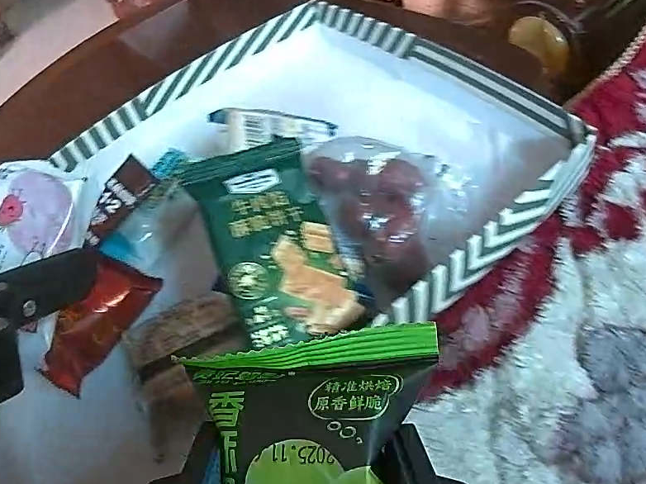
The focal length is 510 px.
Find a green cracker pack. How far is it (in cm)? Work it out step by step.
Pixel: (286, 272)
Edges: (220, 267), (326, 222)
Span in the image = sqrt((326 - 220)**2 + (267 - 222)**2) = 115 px
Actual span ~ 4.6 cm
Distance = focal length * actual span / span in the image = 510 * 4.6 / 115 = 20.4 cm
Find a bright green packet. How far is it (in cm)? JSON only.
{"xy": [304, 418], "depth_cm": 10.4}
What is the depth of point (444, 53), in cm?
25.3
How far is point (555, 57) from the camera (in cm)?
45.6
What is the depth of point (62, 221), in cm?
16.4
